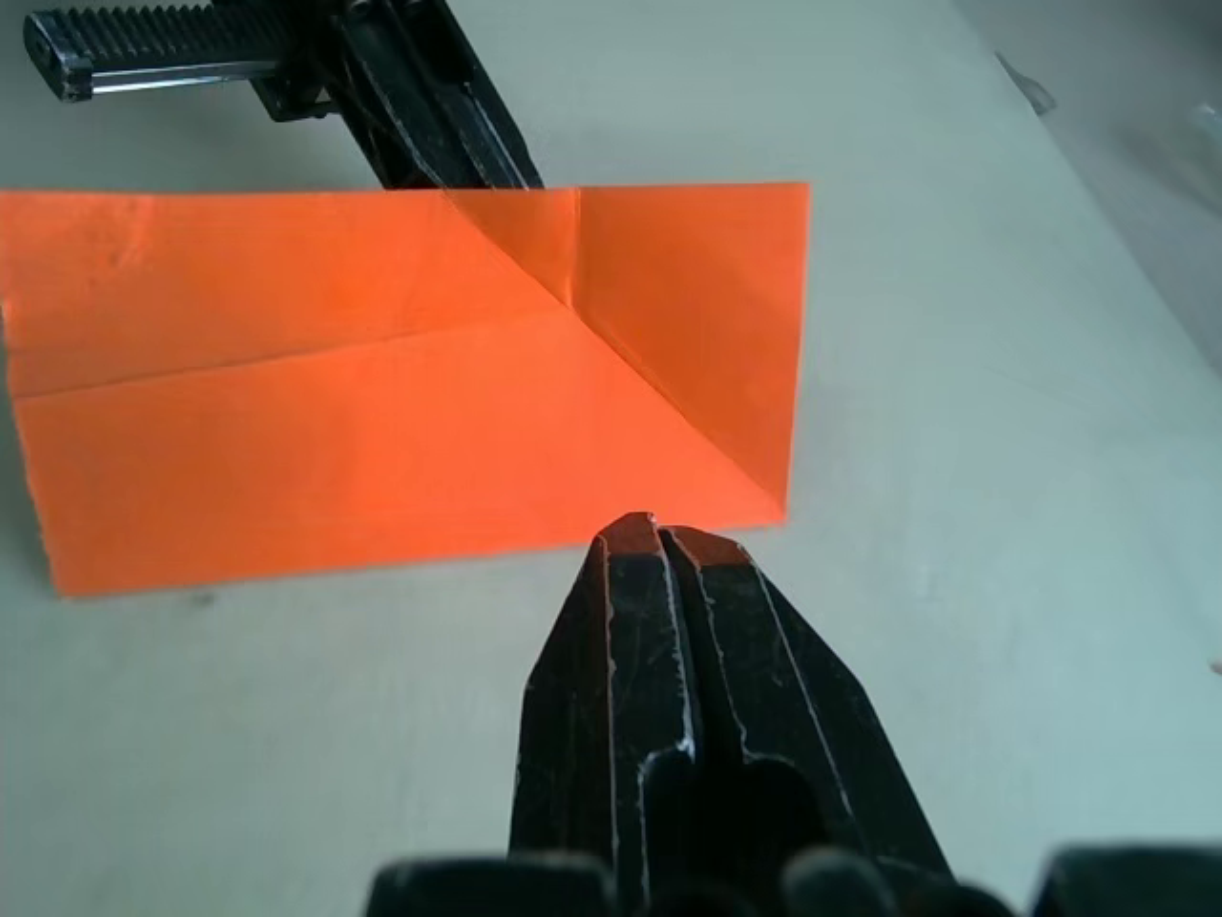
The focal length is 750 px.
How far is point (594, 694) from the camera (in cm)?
6.3
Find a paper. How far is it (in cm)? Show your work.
Position in the image: (264, 383)
Edges: (403, 193), (407, 560)
Size in pixels = sqrt((407 - 403)^2 + (560 - 193)^2) = 367 px
True size ≈ 7.1 cm
Depth = focal length * true size / size in pixels = 750 * 7.1 / 367 = 14.5 cm
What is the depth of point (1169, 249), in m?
0.264
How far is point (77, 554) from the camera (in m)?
0.127
